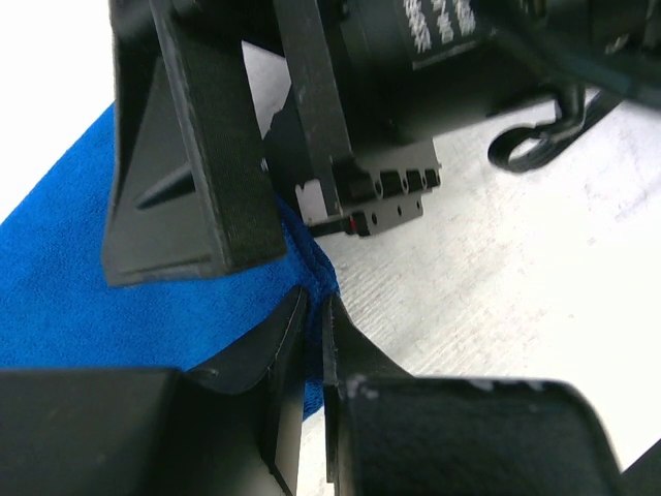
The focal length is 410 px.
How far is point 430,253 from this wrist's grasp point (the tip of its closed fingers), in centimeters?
8.0

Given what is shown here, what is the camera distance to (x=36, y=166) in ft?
0.59

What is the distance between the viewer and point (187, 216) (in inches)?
4.38

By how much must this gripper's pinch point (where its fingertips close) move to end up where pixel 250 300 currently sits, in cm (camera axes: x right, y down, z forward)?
(-2.6, 0.2, 1.1)

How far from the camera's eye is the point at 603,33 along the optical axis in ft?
0.25

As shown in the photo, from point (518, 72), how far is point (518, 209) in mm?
133

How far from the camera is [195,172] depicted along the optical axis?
87 mm

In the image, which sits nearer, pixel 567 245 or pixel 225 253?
pixel 225 253

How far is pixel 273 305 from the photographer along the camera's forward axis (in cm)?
15.9

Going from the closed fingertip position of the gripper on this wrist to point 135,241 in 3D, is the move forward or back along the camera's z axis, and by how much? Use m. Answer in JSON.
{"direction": "back", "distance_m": 0.024}

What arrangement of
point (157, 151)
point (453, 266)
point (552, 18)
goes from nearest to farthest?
1. point (552, 18)
2. point (157, 151)
3. point (453, 266)

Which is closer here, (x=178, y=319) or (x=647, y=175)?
(x=178, y=319)

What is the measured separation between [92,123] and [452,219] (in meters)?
0.17

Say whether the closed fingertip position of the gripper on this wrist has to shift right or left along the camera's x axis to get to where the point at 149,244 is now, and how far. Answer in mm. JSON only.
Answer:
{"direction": "left", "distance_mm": 49}

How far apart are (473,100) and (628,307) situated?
19.0cm

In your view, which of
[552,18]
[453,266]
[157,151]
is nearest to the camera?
[552,18]

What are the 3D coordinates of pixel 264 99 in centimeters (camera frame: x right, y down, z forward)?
(-3.0, -7.2, 18.9)

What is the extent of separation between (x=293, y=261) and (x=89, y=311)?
89mm

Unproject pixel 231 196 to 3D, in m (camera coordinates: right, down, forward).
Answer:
(-0.021, -0.012, 0.089)

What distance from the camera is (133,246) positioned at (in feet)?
0.41

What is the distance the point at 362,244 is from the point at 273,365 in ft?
0.41

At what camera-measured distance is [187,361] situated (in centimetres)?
17.0

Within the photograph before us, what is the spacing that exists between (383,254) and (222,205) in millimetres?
126

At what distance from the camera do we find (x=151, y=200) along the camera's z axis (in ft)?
0.39

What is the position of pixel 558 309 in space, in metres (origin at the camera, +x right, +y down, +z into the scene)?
(0.123, 0.030, 0.215)

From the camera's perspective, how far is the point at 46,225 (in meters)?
0.16

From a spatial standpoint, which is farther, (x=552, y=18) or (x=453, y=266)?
(x=453, y=266)
